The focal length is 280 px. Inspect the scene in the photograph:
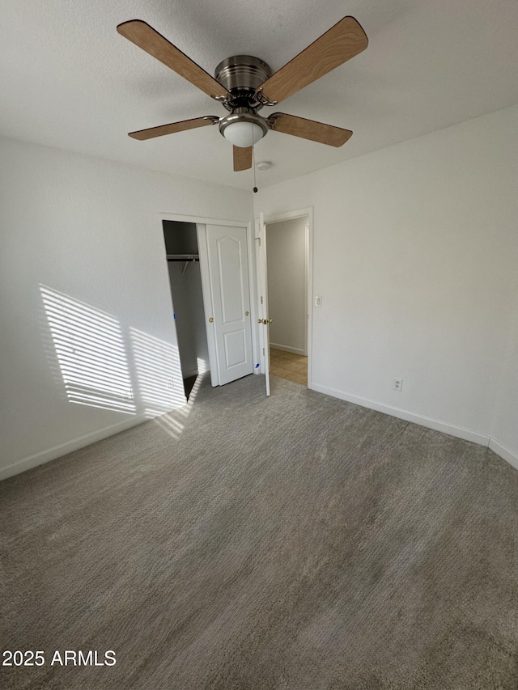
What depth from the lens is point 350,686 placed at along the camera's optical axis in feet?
3.42

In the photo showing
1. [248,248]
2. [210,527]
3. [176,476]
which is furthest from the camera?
[248,248]

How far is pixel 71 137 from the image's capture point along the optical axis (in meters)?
2.03

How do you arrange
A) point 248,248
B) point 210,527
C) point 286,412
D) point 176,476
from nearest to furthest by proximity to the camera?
point 210,527 → point 176,476 → point 286,412 → point 248,248

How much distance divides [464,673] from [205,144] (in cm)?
326

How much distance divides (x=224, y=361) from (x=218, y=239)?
1.56 m

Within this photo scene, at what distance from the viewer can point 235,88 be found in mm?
1377

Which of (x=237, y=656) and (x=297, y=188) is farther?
(x=297, y=188)

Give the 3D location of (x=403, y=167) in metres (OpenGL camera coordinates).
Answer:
(1.23, 1.51, -2.37)

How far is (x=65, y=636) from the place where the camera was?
1229 millimetres

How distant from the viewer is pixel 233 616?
1277 mm

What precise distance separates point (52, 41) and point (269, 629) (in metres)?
2.76

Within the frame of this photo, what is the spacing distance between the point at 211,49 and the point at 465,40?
118cm

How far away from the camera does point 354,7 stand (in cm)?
111

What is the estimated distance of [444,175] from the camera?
218 cm

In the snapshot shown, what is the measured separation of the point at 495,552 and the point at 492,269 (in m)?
1.86

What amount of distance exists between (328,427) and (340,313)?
1243mm

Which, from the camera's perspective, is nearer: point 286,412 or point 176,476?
point 176,476

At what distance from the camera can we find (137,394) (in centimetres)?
291

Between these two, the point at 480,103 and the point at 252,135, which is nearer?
the point at 252,135

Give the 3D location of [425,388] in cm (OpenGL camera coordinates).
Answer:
(156, -41, -261)

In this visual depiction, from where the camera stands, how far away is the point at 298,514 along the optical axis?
1.79 meters

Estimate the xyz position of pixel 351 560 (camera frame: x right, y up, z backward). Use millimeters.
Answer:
(502, -1166, -1502)
